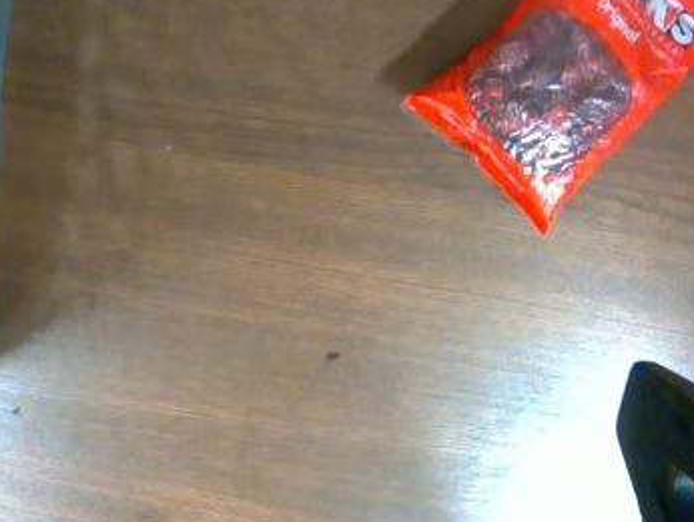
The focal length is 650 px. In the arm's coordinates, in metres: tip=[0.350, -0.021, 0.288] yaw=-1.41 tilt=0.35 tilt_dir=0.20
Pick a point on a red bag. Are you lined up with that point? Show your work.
Red bag: pixel (630, 13)
Spot straight below the gripper: (308, 174)
Gap right in the picture ≈ 0.173 m
Gap up in the picture ≈ 0.094 m
Picture right, in the arm's axes = (cos(yaw), sin(yaw)) = (cos(-1.41), sin(-1.41)) = (0.160, -0.987)
Picture up, in the arm's axes = (-sin(yaw), cos(yaw)) = (0.987, 0.160)
Move = gap right × picture right + gap up × picture up = 0.173 × (0.160, -0.987) + 0.094 × (0.987, 0.160) = (0.120, -0.156) m
New position = tip + move = (0.350, -0.021) + (0.120, -0.156) = (0.470, -0.177) m
Distance to move = √(0.120² + (-0.156)²) = 0.197 m
Lined up (within 0.02 m)? 0.197 ≥ 0.02, so no
